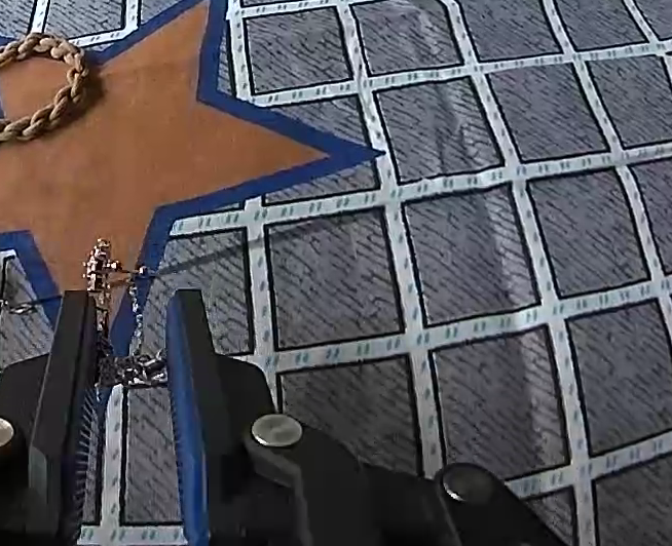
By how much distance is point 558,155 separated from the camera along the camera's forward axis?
0.19 m

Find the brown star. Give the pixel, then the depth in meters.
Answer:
[143, 139], 0.188 meters

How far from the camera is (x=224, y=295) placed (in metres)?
0.17

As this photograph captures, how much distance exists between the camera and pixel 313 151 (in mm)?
188

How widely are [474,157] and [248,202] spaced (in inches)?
2.73

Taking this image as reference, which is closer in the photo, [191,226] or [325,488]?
[325,488]

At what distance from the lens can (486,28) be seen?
20.9 centimetres

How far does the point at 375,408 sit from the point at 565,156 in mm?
95

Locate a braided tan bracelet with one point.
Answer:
(16,87)

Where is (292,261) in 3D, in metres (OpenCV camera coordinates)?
(-0.012, -0.003, 0.173)

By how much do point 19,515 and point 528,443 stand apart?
12.4 cm

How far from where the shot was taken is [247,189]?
0.596ft

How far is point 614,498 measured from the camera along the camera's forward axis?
14.8 centimetres

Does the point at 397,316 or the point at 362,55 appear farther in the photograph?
the point at 362,55

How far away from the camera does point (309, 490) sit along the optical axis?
0.251 ft

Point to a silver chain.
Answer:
(118, 316)

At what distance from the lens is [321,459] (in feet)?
0.27

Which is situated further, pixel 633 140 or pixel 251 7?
pixel 251 7

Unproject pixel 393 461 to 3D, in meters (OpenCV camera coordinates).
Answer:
(0.016, 0.046, 0.152)

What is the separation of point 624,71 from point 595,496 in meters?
0.14
